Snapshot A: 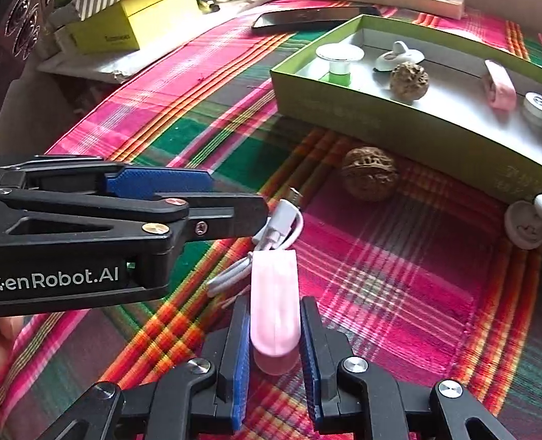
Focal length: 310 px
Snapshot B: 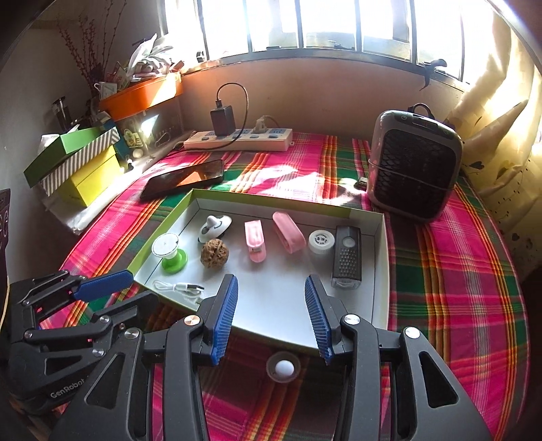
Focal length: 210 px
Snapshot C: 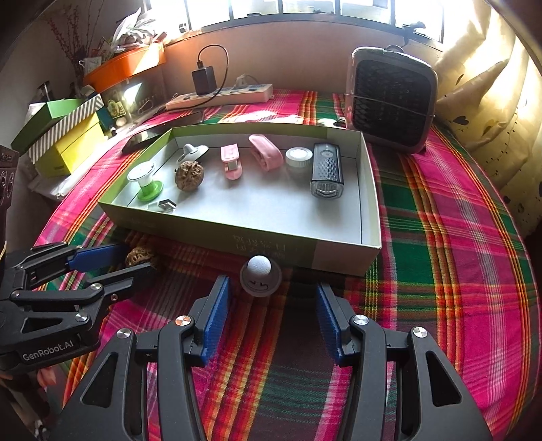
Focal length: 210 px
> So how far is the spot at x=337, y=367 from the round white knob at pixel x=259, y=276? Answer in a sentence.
The round white knob at pixel x=259, y=276 lies at a distance from the spot at x=337, y=367 of about 72 millimeters.
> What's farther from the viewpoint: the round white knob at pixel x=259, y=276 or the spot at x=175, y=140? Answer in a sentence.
Between the round white knob at pixel x=259, y=276 and the spot at x=175, y=140, the more distant from the lens is the spot at x=175, y=140.
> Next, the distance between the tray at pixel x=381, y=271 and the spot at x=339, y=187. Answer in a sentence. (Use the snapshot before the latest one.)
Taking depth into account, the tray at pixel x=381, y=271 and the spot at x=339, y=187 are 160 millimeters apart.
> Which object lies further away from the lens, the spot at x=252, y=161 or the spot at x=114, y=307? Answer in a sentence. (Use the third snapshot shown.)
Of the spot at x=252, y=161 and the spot at x=114, y=307, the one sitting further away is the spot at x=252, y=161.
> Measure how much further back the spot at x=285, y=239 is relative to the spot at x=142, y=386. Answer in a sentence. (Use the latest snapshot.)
Along the optical axis, the spot at x=285, y=239 is offset behind the spot at x=142, y=386 by 67 millimeters.
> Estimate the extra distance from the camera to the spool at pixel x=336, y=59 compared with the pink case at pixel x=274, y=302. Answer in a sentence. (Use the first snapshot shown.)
Along the optical axis, the spool at pixel x=336, y=59 is offset behind the pink case at pixel x=274, y=302 by 82 millimeters.
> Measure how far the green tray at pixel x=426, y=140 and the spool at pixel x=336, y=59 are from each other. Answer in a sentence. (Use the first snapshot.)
The distance from the green tray at pixel x=426, y=140 to the spool at pixel x=336, y=59 is 87 millimeters.
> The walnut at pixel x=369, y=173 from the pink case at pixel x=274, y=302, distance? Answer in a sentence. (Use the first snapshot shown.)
The walnut at pixel x=369, y=173 and the pink case at pixel x=274, y=302 are 77 millimeters apart.
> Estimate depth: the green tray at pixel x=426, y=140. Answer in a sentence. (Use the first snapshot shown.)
The distance from the camera to the green tray at pixel x=426, y=140 is 150 millimeters.
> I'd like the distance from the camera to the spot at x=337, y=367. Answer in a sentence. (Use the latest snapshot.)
The range from the camera to the spot at x=337, y=367 is 97 millimeters.
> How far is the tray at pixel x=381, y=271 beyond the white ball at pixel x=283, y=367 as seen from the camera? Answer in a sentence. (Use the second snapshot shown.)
Subtracting the depth of the white ball at pixel x=283, y=367 from that of the tray at pixel x=381, y=271 gives 54 millimeters.
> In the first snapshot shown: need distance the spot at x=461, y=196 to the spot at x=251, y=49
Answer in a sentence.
The distance separating the spot at x=461, y=196 and the spot at x=251, y=49 is roughly 272 millimeters.
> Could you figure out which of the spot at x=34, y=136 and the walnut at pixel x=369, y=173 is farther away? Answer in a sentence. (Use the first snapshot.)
Between the spot at x=34, y=136 and the walnut at pixel x=369, y=173, the greater distance from the camera belongs to the spot at x=34, y=136.
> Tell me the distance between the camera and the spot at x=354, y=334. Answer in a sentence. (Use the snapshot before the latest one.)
The spot at x=354, y=334 is at a depth of 69 millimeters.
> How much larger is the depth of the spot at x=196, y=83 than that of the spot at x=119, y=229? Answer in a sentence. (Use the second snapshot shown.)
From the camera, the spot at x=196, y=83 is more distant than the spot at x=119, y=229 by 212 millimeters.
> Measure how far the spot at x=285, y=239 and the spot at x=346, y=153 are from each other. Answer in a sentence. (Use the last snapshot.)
The spot at x=346, y=153 lies at a distance from the spot at x=285, y=239 of about 153 millimeters.
